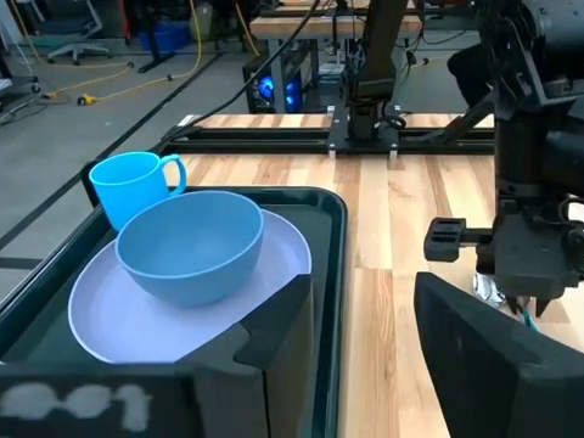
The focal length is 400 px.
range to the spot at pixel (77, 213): 2105 mm
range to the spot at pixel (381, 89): 629 mm
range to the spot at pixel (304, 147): 711 mm
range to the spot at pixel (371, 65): 591 mm
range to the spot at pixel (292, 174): 657 mm
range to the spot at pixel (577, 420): 44 mm
